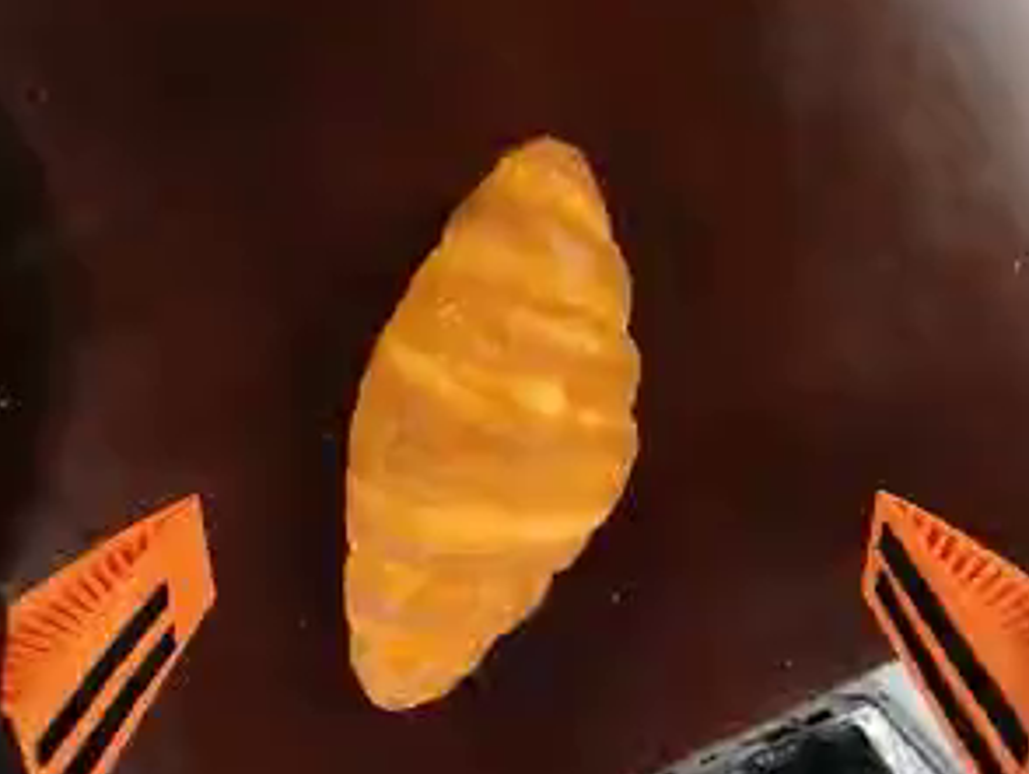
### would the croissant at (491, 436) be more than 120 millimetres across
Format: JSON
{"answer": false}

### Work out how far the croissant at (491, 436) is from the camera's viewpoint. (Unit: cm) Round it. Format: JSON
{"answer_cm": 18}

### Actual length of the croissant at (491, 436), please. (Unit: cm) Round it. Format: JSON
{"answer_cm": 12}

